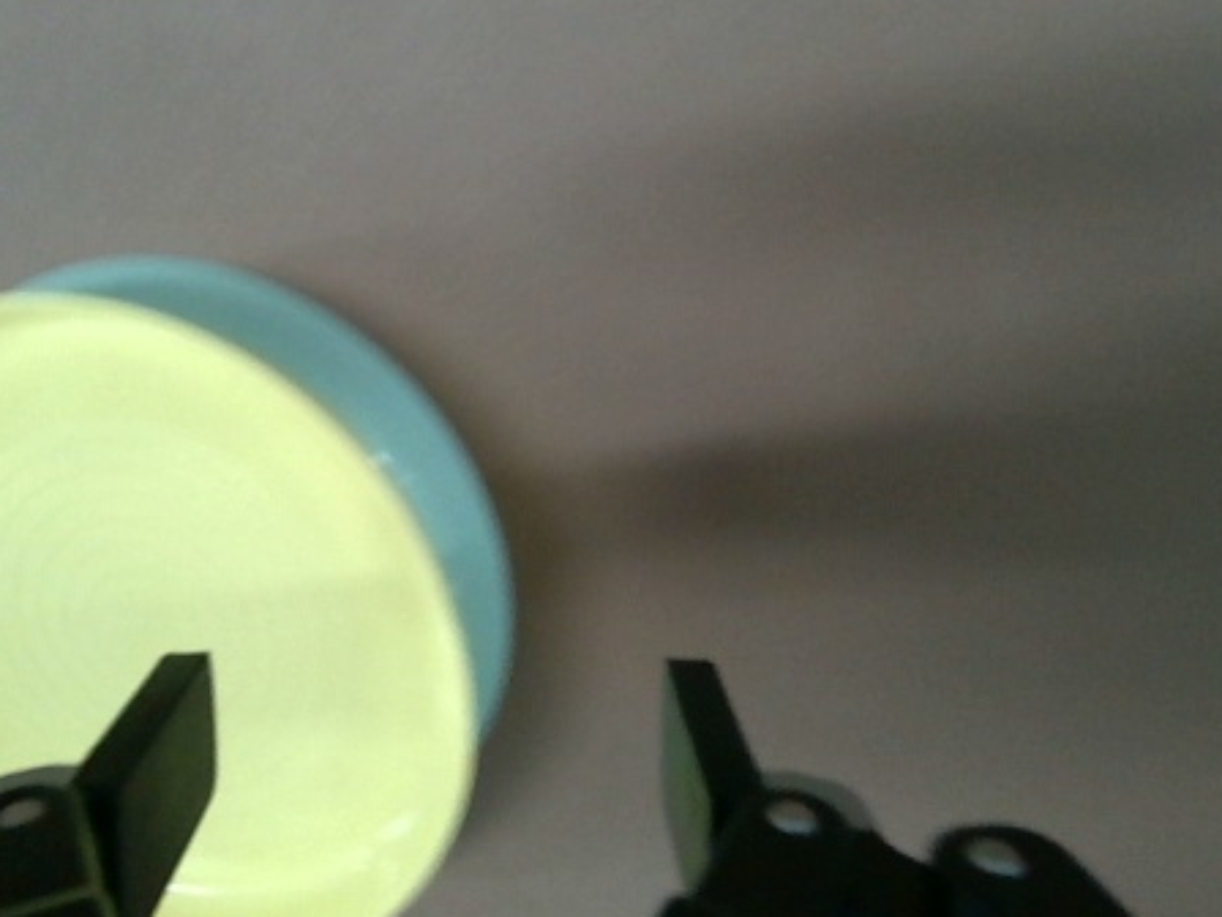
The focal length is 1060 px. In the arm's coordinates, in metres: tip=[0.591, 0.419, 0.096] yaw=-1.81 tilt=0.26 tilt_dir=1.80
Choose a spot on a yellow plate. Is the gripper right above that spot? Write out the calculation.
Yellow plate: at (39, 495)
Going straight down, the gripper lands at: (563, 470)
Offset right in the picture ≈ -0.138 m
Offset up in the picture ≈ -0.010 m
Picture right, in the arm's axes = (cos(yaw), sin(yaw)) = (cos(-1.81), sin(-1.81)) = (-0.237, -0.972)
Picture up, in the arm's axes = (-sin(yaw), cos(yaw)) = (0.972, -0.237)
Move = offset right * picture right + offset up * picture up = -0.138 * (-0.237, -0.972) + (-0.010) * (0.972, -0.237) = (0.023, 0.137) m
Goal = tip + move = (0.591, 0.419) + (0.023, 0.137) = (0.614, 0.556) m
Distance to move = sqrt(0.023^2 + 0.137^2) = 0.139 m
Lined up (within 0.02 m)? 0.139 >= 0.02, so no
